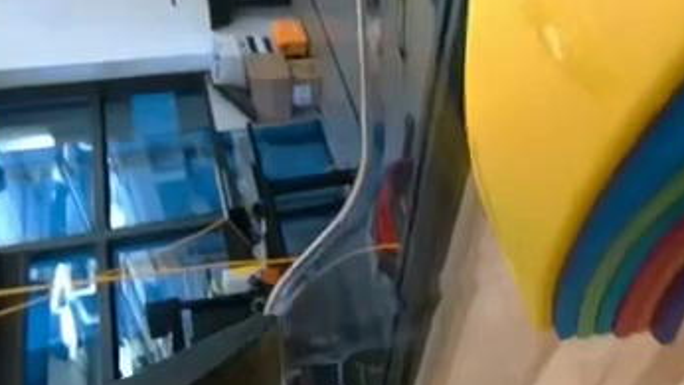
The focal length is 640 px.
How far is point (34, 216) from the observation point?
420.9 centimetres

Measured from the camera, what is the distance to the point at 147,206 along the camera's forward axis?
14.203 feet

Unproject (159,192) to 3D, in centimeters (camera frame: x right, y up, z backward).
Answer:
(-113.3, -0.8, -439.4)

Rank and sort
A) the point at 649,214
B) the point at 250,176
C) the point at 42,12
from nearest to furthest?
1. the point at 649,214
2. the point at 250,176
3. the point at 42,12

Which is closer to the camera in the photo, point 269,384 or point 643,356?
point 269,384

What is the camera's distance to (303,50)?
4893 mm

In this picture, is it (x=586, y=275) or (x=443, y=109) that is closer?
(x=586, y=275)

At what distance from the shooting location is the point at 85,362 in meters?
3.688

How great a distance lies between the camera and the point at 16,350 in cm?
369.4

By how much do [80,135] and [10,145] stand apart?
391mm

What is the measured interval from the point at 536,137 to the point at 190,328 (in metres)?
2.279

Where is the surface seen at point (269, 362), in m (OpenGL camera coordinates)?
(-0.011, -0.027, -0.103)

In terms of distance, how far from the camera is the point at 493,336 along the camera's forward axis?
30.4cm

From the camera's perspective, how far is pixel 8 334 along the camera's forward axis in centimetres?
373.9

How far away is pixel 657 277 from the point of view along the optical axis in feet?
0.261

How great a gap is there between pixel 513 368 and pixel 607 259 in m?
0.223

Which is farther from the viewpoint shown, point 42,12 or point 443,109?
point 42,12

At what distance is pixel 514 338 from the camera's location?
0.907 ft

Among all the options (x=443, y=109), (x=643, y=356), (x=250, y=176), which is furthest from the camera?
(x=250, y=176)

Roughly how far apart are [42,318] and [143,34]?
2061mm

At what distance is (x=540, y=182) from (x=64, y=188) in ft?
15.038

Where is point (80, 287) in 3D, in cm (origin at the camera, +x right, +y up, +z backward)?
(-144.2, -54.4, -391.7)

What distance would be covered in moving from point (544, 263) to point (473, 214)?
0.222 metres
